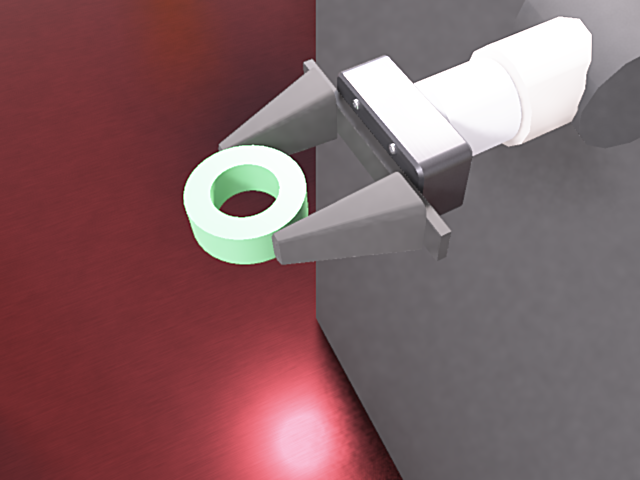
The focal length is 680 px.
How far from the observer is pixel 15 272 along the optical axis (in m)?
1.611

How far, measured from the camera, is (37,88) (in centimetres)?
198.6

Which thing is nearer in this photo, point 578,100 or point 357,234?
point 357,234

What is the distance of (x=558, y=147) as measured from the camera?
52.4 cm

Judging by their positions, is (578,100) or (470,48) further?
(470,48)

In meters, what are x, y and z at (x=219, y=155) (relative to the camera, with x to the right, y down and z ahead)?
(-0.048, -0.040, 0.322)

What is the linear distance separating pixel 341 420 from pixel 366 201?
1.174 meters

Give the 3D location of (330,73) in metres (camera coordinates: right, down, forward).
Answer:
(0.014, -0.225, 0.916)

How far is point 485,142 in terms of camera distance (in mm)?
333

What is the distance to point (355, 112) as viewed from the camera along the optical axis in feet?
1.100

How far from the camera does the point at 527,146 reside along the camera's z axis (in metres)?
0.560

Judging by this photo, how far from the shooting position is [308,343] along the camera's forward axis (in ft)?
4.938

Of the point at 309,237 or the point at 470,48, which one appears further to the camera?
the point at 470,48

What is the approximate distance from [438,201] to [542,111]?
7.1cm

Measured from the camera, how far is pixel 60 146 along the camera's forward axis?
1851mm

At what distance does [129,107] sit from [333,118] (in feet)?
5.642

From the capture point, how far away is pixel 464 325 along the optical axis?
80.4 centimetres

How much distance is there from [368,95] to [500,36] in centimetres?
26.6

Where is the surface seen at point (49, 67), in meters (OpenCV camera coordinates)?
(-0.815, -0.519, 2.041)

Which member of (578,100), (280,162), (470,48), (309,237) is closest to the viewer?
(309,237)

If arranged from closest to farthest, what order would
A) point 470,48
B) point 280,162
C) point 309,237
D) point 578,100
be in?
point 309,237, point 280,162, point 578,100, point 470,48

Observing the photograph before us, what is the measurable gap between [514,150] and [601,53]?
0.252m

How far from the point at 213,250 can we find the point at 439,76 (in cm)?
13.9
